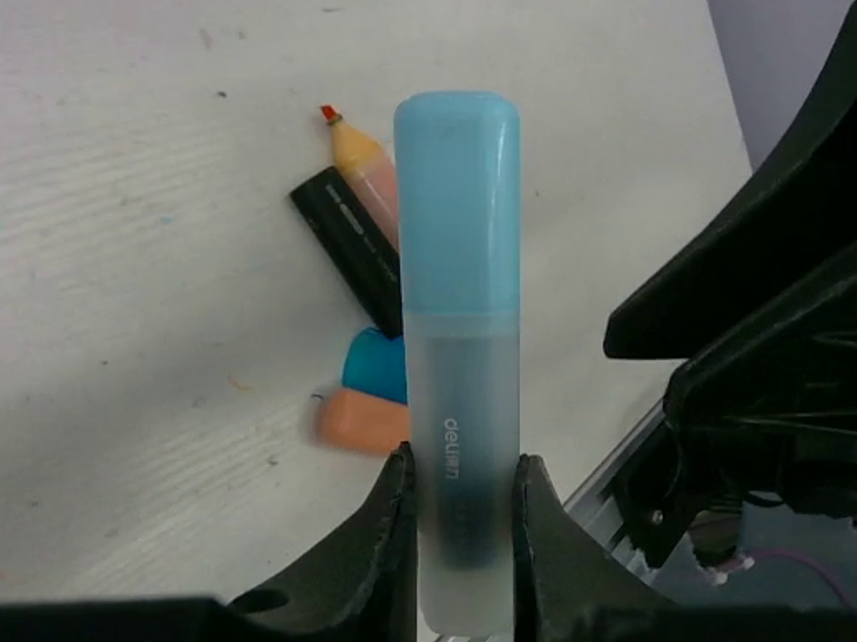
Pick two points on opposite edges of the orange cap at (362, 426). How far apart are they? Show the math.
Actual span ≈ 2.2 cm
Endpoints: (357, 449), (371, 396)
Span in pixels = √((371 - 357)² + (449 - 396)²) = 55 px
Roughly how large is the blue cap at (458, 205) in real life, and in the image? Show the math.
Actual span ≈ 4.2 cm
Endpoints: (455, 91), (461, 313)
Span in pixels = √((461 - 455)² + (313 - 91)²) = 222 px
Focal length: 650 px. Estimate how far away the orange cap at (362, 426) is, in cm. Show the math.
Depth = focal length × actual span / span in pixels = 650 × 2.2 / 55 = 26.0 cm
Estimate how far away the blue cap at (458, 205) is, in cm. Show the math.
Depth = focal length × actual span / span in pixels = 650 × 4.2 / 222 = 12.3 cm
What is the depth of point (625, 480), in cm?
39.4
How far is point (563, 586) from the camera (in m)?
0.078
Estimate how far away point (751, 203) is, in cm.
16.9
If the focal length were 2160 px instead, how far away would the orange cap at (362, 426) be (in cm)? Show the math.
Depth = focal length × actual span / span in pixels = 2160 × 2.2 / 55 = 86.4 cm
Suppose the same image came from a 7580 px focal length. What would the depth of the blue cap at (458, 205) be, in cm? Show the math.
Depth = focal length × actual span / span in pixels = 7580 × 4.2 / 222 = 143.4 cm
